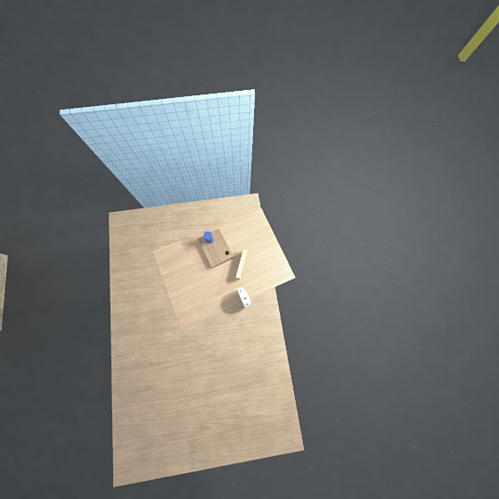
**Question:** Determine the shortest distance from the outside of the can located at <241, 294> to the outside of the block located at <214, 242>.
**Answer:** Approx. 14.0 centimetres

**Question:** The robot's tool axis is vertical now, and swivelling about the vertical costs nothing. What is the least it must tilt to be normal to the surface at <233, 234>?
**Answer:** Approx. 0°

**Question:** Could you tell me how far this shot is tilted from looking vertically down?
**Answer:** Approx. 15°

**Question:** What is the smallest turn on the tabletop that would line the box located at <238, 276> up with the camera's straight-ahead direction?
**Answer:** Approx. 9°

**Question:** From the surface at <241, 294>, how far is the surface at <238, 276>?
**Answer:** Approx. 8.8 centimetres

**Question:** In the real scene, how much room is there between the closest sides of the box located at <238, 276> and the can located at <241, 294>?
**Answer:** Approx. 3.7 centimetres

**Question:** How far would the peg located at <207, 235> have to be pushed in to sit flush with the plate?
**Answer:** Approx. 6.6 centimetres

